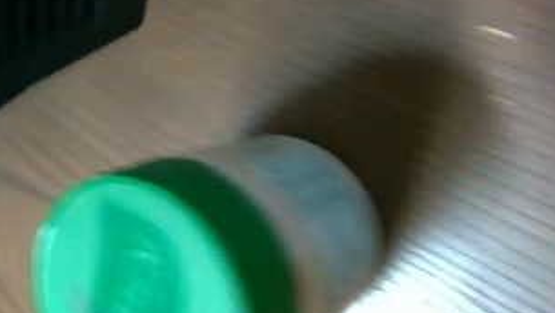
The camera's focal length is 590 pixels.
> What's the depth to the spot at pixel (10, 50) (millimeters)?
About 117 mm from the camera.
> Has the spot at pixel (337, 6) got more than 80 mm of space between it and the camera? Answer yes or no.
Yes
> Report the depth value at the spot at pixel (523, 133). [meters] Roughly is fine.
Maybe 0.17 m.
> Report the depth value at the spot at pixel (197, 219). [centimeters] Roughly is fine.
About 12 cm.
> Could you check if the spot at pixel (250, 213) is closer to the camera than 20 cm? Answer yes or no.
Yes
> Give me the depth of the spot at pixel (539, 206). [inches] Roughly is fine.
Estimated at 7 in.
